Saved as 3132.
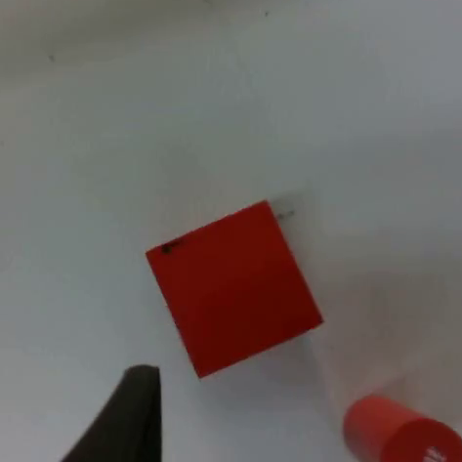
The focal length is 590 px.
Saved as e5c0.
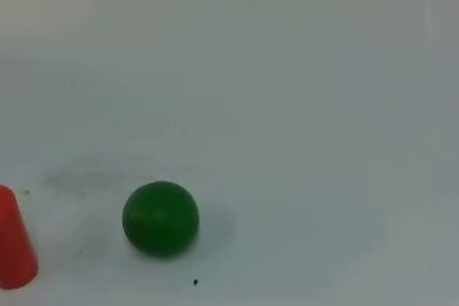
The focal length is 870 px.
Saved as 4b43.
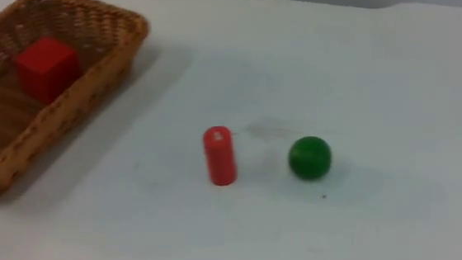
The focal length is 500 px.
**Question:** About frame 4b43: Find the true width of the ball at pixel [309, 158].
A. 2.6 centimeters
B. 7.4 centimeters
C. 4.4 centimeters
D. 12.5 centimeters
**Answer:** C.

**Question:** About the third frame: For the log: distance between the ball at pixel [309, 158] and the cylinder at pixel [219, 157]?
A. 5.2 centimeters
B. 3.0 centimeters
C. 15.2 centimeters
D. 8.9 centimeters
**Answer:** D.

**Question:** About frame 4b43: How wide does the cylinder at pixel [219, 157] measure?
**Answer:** 2.8 centimeters

